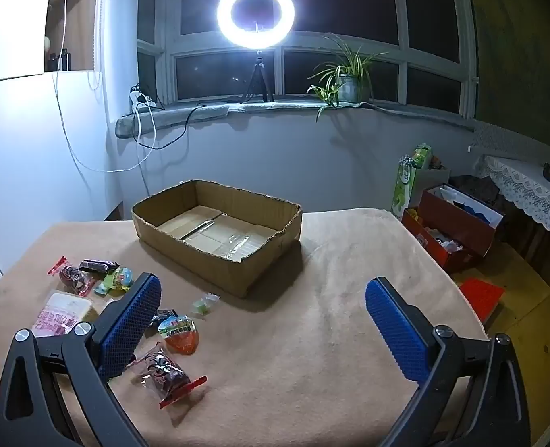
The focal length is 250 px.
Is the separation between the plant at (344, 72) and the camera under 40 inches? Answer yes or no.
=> Yes
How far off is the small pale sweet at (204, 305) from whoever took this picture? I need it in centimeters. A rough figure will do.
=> ~28 centimeters
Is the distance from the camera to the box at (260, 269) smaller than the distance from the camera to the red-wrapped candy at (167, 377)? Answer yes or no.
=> No
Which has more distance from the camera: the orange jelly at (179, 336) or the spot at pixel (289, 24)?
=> The spot at pixel (289, 24)
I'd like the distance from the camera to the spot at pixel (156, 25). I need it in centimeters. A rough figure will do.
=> ~103 centimeters
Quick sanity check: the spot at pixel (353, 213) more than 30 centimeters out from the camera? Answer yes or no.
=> Yes
